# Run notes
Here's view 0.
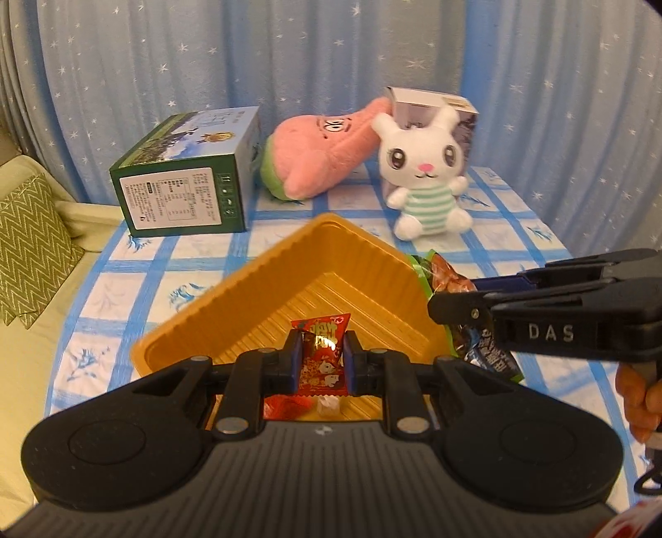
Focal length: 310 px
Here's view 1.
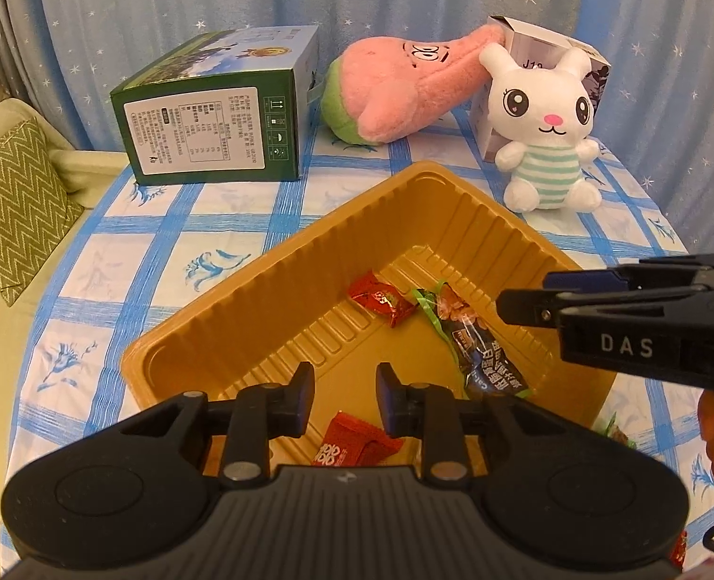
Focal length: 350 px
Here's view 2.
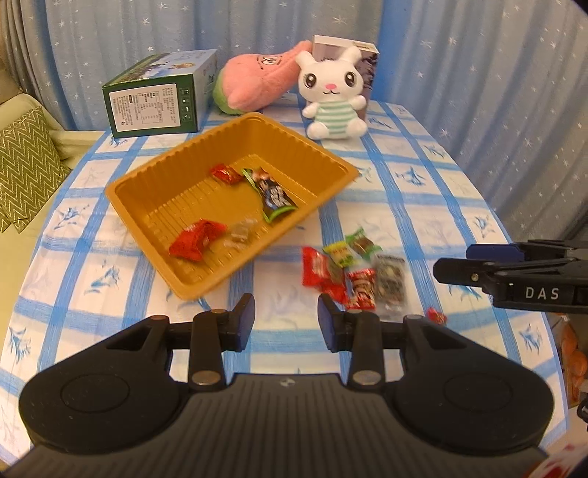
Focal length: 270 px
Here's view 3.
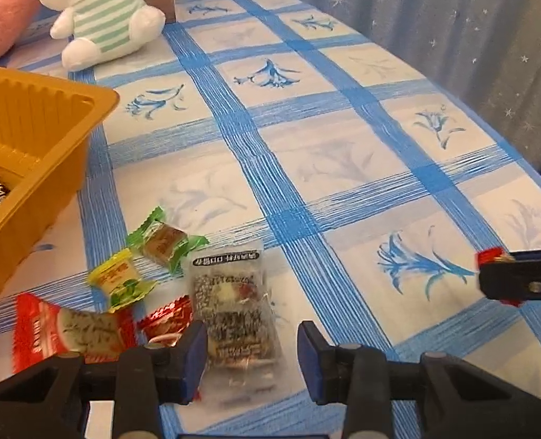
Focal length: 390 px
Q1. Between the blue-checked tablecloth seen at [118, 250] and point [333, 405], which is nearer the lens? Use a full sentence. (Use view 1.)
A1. Point [333, 405] and the blue-checked tablecloth seen at [118, 250] differ in depth, and the closer of them is point [333, 405].

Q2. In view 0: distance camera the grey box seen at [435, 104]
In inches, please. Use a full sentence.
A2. The grey box seen at [435, 104] has a depth from the camera of 15.8 inches.

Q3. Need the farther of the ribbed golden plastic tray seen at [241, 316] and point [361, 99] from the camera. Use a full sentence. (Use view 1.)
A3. Between the ribbed golden plastic tray seen at [241, 316] and point [361, 99], the object deeper in the scene is point [361, 99].

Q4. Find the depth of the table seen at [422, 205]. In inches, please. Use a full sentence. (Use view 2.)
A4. Seen from the camera, the table seen at [422, 205] lies at a depth of 16.4 inches.

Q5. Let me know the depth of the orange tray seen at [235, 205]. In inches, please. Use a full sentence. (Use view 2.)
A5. Looking through the camera, the orange tray seen at [235, 205] is about 15.0 inches away.

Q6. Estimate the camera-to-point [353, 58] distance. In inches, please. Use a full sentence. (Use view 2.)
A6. Measured from the camera, point [353, 58] is 17.3 inches away.

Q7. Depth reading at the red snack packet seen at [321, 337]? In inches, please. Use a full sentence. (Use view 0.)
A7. From where the picture was taken, the red snack packet seen at [321, 337] is about 5.9 inches away.

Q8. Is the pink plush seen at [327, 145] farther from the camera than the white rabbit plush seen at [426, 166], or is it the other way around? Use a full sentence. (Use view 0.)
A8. Out of the pink plush seen at [327, 145] and the white rabbit plush seen at [426, 166], the one further from the camera is the pink plush.

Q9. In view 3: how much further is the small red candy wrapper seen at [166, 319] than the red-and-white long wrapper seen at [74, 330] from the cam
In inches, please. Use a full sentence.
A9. The distance from the camera to the small red candy wrapper seen at [166, 319] exceeds that to the red-and-white long wrapper seen at [74, 330] by 1.2 inches.

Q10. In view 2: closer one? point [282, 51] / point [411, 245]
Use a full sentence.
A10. Of point [282, 51] and point [411, 245], the camera is closer to point [411, 245].

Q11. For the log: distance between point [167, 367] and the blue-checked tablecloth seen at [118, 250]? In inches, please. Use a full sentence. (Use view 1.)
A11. The blue-checked tablecloth seen at [118, 250] lies at a distance from point [167, 367] of about 7.4 inches.

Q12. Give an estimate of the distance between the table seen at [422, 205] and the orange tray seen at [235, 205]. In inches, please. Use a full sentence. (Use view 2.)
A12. A string stretched from the table seen at [422, 205] to the orange tray seen at [235, 205] would measure 11.9 inches.

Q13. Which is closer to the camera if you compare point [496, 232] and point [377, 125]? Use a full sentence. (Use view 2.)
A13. In the comparison between point [496, 232] and point [377, 125], the closer to the camera is point [496, 232].

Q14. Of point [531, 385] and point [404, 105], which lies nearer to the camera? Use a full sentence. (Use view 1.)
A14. Looking at point [531, 385] and point [404, 105], what sits nearer the lens is point [531, 385].

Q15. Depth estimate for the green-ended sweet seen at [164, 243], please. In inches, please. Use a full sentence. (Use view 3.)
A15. Seen from the camera, the green-ended sweet seen at [164, 243] lies at a depth of 8.6 inches.

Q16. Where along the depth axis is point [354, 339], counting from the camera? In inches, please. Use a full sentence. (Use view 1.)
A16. The depth of point [354, 339] is 10.0 inches.

